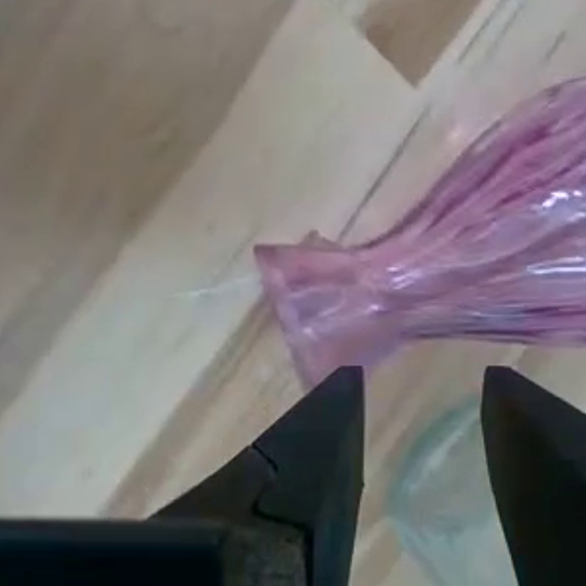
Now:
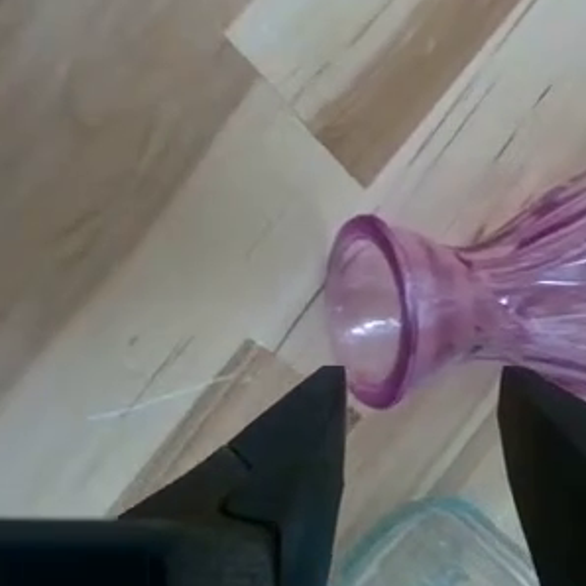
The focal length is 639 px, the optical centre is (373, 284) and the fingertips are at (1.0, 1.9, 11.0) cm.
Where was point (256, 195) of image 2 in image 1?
[311, 93]
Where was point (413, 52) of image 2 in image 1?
out of view
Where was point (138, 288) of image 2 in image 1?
[212, 179]
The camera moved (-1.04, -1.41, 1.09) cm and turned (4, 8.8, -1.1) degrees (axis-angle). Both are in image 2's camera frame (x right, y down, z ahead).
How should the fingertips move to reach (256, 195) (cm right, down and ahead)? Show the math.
Match in image 1: (311, 93)
Lens distortion: small
With the camera's turn undone = (311, 93) rotated by (-4, -8.8, 1.1) degrees = (215, 134)
Parallax in y = 134 - 195 = -61 px
Pixels from centre = 134 - 284 = -150 px
Depth = (focal length * move down - pixels from centre * move ahead) / parallax = (639 * (-1.41) - (-150) * 1.09) / (-61) = (-900.99 - (-163.5)) / (-61) = -737.49 / (-61) = 12.1 cm
Right of the camera = (x - centre x) * depth / focal length = (256 - 373) * 12.1 / 639 = -2.2 cm
Down from the camera = (y - centre y) * depth / focal length = (195 - 284) * 12.1 / 639 = -1.7 cm
Offset = (right, down, depth) - fingertips = (-2.2, -1.7, 12.1) - (1.0, 1.9, 11.0) = (-3.2, -3.6, 1.1) cm
Would closing now pinch that exact spot? no
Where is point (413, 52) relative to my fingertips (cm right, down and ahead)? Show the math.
Match in image 1: out of view, so can't triangulate
Depth: about 13.1 cm
Right of the camera = (x - centre x) * depth / focal length = (413 - 373) * 13.1 / 639 = 0.8 cm
Down from the camera = (y - centre y) * depth / focal length = (52 - 284) * 13.1 / 639 = -4.8 cm
Offset = (right, down, depth) - fingertips = (0.8, -4.8, 13.1) - (1.0, 1.9, 11.0) = (-0.2, -6.7, 2.1) cm
Would closing now pinch that exact spot? no
